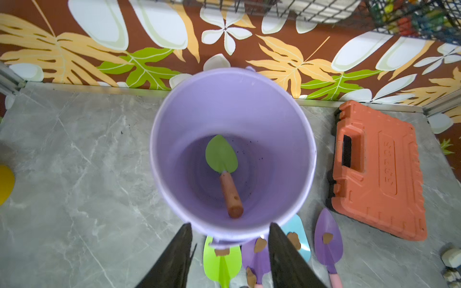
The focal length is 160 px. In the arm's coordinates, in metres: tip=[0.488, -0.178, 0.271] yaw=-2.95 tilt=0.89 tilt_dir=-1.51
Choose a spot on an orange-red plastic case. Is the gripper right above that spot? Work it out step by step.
Orange-red plastic case: pixel (379, 172)
Where the gripper would land: (218, 226)
Offset right in the image: about 0.362 m
Offset up in the image: about 0.093 m
Image right, in the arm's axes = (cos(yaw), sin(yaw)) = (cos(-2.95), sin(-2.95)) = (-0.982, -0.190)
Image up, in the arm's axes = (-sin(yaw), cos(yaw)) = (0.190, -0.982)
Move = offset right * image right + offset up * image up = 0.362 * (-0.982, -0.190) + 0.093 * (0.190, -0.982) = (-0.338, -0.160) m
Target = tip + move = (0.488, -0.178) + (-0.338, -0.160) = (0.150, -0.338) m
Distance to move = sqrt((-0.338)^2 + (-0.160)^2) = 0.374 m
Lined up (within 0.02 m)? 0.374 >= 0.02, so no
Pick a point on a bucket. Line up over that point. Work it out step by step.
Bucket: pixel (224, 99)
Where the gripper would land: (218, 226)
Offset right in the image: about 0.009 m
Offset up in the image: about 0.174 m
Image right, in the arm's axes = (cos(yaw), sin(yaw)) = (cos(-2.95), sin(-2.95)) = (-0.982, -0.190)
Image up, in the arm's axes = (-sin(yaw), cos(yaw)) = (0.190, -0.982)
Move = offset right * image right + offset up * image up = 0.009 * (-0.982, -0.190) + 0.174 * (0.190, -0.982) = (0.024, -0.173) m
Target = tip + move = (0.488, -0.178) + (0.024, -0.173) = (0.512, -0.351) m
Distance to move = sqrt(0.024^2 + (-0.173)^2) = 0.175 m
Lined up before the move (within 0.02 m)? 0.175 >= 0.02, so no
